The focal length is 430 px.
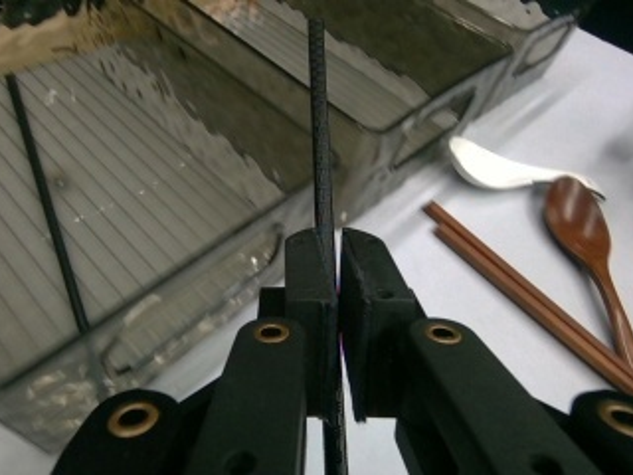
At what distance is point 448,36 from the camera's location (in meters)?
0.33

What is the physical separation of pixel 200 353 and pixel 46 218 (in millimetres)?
113

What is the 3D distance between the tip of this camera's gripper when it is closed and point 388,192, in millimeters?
177

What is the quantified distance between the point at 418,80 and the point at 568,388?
0.809ft

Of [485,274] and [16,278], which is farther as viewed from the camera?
[485,274]

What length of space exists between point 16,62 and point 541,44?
1.271ft

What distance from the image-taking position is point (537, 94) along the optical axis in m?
0.41

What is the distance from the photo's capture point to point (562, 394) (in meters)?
0.23

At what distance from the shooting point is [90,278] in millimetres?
208

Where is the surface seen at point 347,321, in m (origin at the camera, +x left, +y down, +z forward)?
(-0.006, 0.018, 0.091)

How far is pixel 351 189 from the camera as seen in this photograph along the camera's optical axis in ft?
0.76

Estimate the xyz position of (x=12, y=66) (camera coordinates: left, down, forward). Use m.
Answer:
(0.212, -0.119, 0.286)

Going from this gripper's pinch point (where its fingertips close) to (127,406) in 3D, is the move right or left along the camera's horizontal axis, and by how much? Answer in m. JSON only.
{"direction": "left", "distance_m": 0.029}

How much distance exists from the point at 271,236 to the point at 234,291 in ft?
0.11

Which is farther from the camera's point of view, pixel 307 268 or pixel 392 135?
pixel 392 135

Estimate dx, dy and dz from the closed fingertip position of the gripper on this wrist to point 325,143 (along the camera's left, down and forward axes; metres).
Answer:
(0.001, -0.035, 0.012)

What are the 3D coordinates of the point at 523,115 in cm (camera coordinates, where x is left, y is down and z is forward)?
(-17.9, -10.6, 38.3)

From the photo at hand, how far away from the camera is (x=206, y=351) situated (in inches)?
7.97

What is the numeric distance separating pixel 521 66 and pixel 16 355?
1.249 ft

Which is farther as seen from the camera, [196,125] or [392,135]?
[196,125]

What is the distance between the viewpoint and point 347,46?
1.226 ft

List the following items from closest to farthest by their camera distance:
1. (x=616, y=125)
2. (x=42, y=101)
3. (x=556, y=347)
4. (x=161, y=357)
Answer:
(x=161, y=357) → (x=556, y=347) → (x=42, y=101) → (x=616, y=125)

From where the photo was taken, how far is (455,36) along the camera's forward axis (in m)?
0.32

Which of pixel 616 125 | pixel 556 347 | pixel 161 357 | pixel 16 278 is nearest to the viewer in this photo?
pixel 161 357

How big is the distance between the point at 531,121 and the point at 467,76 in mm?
164

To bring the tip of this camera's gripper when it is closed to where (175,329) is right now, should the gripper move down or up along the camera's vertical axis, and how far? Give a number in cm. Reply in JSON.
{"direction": "down", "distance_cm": 2.9}

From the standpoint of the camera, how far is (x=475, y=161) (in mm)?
310
